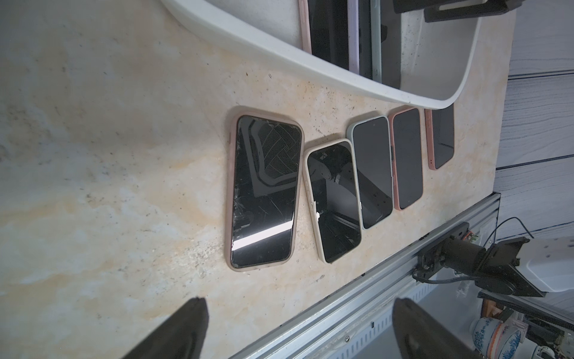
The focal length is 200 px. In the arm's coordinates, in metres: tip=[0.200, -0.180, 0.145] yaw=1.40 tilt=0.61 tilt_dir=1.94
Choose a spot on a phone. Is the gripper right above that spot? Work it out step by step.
Phone: pixel (266, 144)
Where the gripper would land: (228, 223)
Gap right in the image ≈ 0.041 m
Gap up in the image ≈ 0.073 m
Image right, in the arm's axes = (cos(yaw), sin(yaw)) = (cos(1.40), sin(1.40)) = (0.170, 0.985)
Image up, in the arm's axes = (-sin(yaw), cos(yaw)) = (-0.985, 0.170)
Move = gap right · image right + gap up · image up = 0.041 · (0.170, 0.985) + 0.073 · (-0.985, 0.170) = (-0.065, 0.053) m
Goal = tip + move = (0.200, -0.180) + (-0.065, 0.053) = (0.135, -0.127) m
Distance to move = √((-0.065)² + 0.053²) = 0.084 m
Lined up (within 0.02 m)? 0.084 ≥ 0.02, so no
